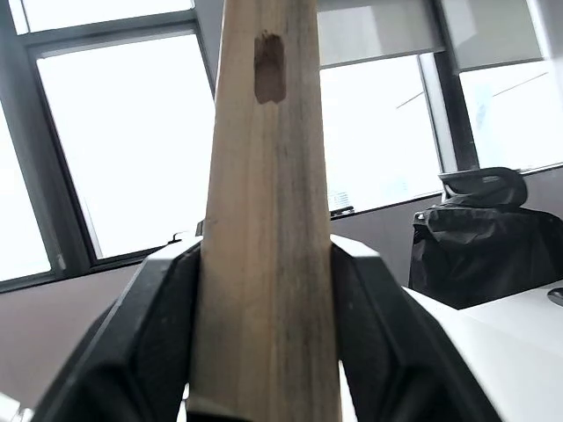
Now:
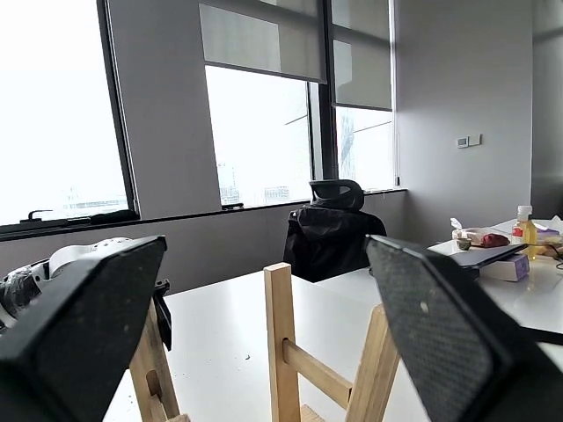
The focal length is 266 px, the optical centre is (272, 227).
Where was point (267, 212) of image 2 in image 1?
[384, 213]
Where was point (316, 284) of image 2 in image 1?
[464, 313]
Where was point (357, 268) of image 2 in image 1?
[527, 289]
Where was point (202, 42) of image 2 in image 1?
hidden
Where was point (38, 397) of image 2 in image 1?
on the gripper
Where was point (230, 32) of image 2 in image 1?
[321, 32]
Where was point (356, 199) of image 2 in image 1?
[514, 192]
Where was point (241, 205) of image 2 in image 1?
[351, 208]
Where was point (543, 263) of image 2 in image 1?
out of view
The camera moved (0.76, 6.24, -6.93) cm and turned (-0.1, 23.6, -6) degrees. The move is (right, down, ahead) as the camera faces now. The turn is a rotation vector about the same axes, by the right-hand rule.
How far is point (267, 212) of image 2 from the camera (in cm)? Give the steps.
In image 1: (384, 213)
Lens distortion: small
Without the rotation = (384, 213) rotated by (0.1, -23.6, 6) degrees = (269, 219)
Disparity in y = 219 - 212 = 7 px, too small to triangulate
Depth by eye ≈ 175.4 cm
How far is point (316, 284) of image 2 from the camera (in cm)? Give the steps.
In image 1: (464, 313)
Lens distortion: small
Without the rotation = (464, 313) rotated by (0.1, -23.6, 6) degrees = (322, 309)
Disparity in y = 309 - 284 = 25 px
Pixels from centre = 309 - 227 = 82 px
Depth = (focal length * move down - pixels from centre * move ahead) / disparity = (266 * 6.24 - 82 * (-6.93)) / 25 = (1659.84 - (-568.26)) / 25 = 2228.1 / 25 = 89.1 cm
